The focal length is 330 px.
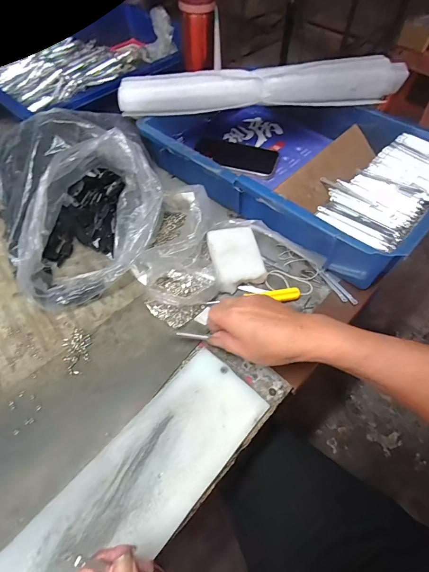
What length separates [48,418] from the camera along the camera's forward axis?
0.331 m

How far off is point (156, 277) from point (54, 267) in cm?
13.8

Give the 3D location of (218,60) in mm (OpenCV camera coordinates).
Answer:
(21, -1172, 1721)

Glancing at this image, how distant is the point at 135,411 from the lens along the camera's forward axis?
0.332m

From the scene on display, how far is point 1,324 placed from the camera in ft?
1.285

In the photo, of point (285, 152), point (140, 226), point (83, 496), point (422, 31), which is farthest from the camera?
point (422, 31)

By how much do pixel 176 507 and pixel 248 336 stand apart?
0.519ft

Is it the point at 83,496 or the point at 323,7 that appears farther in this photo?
the point at 323,7

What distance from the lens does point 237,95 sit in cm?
49.3

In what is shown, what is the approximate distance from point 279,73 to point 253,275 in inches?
12.31

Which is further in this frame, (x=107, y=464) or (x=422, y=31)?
(x=422, y=31)

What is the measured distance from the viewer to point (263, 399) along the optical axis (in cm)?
33.3

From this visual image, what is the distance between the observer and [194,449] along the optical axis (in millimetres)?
306

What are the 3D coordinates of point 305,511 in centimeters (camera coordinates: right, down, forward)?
(10.4, 25.9, 38.0)

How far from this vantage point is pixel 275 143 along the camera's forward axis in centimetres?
58.5

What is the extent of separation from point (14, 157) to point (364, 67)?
511 mm

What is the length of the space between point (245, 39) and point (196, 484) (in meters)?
2.255

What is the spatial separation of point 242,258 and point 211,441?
8.49 inches

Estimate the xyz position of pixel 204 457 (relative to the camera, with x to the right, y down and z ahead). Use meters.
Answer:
(-0.009, 0.157, 0.303)

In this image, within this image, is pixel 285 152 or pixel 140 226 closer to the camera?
pixel 140 226

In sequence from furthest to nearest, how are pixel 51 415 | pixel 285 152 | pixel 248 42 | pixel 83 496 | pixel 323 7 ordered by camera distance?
pixel 248 42, pixel 323 7, pixel 285 152, pixel 51 415, pixel 83 496

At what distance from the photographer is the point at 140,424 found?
32.2 cm

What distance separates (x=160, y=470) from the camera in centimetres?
29.7
